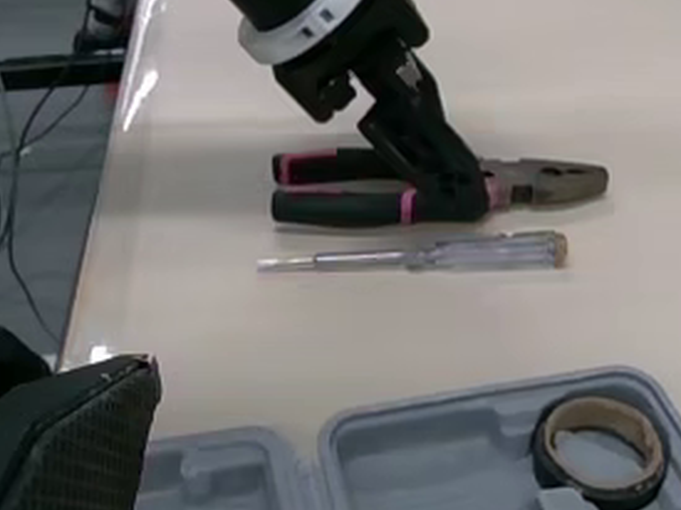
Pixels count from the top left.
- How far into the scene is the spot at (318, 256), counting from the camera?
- About 409 millimeters.
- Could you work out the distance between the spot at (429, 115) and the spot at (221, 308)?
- About 119 millimeters.
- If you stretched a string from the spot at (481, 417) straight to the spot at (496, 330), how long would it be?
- About 61 millimeters.
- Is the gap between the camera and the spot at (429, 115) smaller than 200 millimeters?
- No.
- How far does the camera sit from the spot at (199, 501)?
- About 301 millimeters.
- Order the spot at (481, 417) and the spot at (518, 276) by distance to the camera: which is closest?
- The spot at (481, 417).
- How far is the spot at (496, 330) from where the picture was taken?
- About 373 millimeters.
